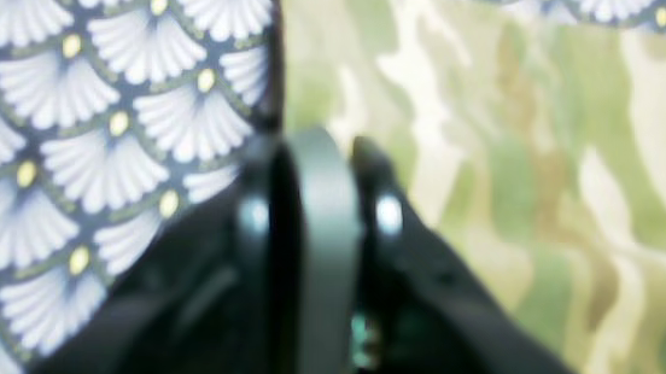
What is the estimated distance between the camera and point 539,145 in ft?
0.65

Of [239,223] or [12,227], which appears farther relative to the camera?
[12,227]

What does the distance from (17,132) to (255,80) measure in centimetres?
6.7

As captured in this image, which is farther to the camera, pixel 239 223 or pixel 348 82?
pixel 348 82

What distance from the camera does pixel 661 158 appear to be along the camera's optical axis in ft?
0.68

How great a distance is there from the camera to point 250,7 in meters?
0.20

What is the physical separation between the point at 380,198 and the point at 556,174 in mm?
113

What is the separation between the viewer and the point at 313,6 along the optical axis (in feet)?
0.63

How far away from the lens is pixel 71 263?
16.8 cm

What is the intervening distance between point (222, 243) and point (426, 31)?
12.2 centimetres

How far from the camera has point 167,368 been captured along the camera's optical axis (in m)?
0.08

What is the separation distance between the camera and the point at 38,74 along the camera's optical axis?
0.590 ft

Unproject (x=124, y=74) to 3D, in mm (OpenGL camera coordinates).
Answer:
(-59, 32, -185)

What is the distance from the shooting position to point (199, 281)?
0.09 metres

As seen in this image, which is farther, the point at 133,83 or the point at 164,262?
the point at 133,83

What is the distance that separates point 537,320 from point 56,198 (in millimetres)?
130

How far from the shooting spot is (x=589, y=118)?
20.5cm

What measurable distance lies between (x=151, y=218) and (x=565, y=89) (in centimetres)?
13.0

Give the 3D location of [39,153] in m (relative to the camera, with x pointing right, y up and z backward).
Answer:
(-0.079, 0.009, -0.174)

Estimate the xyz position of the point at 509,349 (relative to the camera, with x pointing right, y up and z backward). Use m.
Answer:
(0.020, -0.019, -0.075)

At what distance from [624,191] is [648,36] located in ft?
0.18
